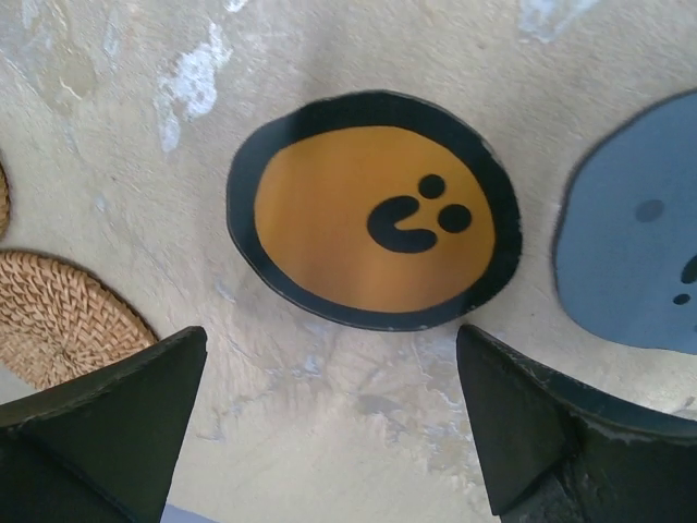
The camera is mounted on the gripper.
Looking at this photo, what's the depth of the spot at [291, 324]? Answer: Around 164 mm.
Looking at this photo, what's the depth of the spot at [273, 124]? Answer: Around 119 mm.
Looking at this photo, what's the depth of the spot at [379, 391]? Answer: Around 178 mm.
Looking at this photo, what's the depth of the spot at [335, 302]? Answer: Around 152 mm.
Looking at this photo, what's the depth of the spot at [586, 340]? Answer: Around 143 mm.
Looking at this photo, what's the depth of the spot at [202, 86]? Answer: Around 117 mm.
